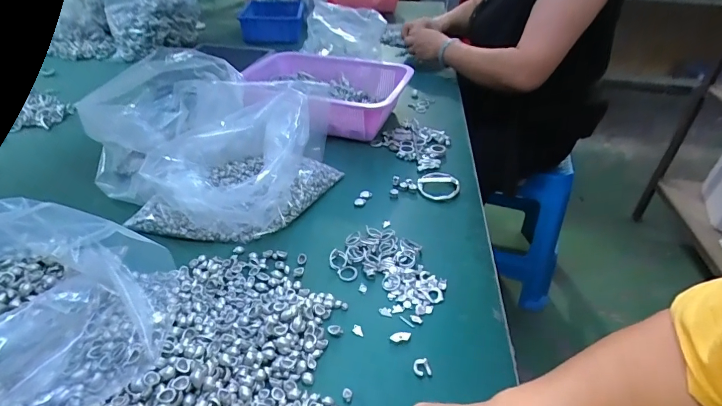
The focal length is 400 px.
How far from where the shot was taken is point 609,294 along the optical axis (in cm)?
141.3

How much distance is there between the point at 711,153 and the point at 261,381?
6.716 feet

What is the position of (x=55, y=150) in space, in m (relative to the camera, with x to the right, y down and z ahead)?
(-0.514, -0.089, 0.669)

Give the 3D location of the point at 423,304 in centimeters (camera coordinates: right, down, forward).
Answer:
(6.5, 10.5, 41.1)

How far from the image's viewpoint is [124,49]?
101.2 cm

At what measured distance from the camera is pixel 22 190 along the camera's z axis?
0.584 m

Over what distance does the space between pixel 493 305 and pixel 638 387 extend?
151 mm

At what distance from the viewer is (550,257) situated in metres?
1.192

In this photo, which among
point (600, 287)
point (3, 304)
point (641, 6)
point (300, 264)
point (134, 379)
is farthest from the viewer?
point (600, 287)

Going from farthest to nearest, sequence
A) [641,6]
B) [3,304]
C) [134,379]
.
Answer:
[641,6] → [3,304] → [134,379]

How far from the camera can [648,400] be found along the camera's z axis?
264mm

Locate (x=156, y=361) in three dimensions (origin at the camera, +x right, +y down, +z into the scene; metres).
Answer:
(-0.163, 0.126, 0.317)

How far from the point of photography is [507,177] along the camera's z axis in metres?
1.016

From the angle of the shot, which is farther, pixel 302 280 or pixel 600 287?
pixel 600 287

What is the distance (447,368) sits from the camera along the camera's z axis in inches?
13.95

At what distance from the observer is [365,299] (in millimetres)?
421

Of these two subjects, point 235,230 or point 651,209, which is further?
point 651,209

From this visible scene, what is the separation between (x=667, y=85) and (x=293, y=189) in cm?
194.6

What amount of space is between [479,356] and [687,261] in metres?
1.617

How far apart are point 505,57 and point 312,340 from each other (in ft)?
2.129

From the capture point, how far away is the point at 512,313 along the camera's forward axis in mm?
1255

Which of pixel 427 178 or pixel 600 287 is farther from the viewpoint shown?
pixel 600 287

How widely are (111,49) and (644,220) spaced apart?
1.834 m
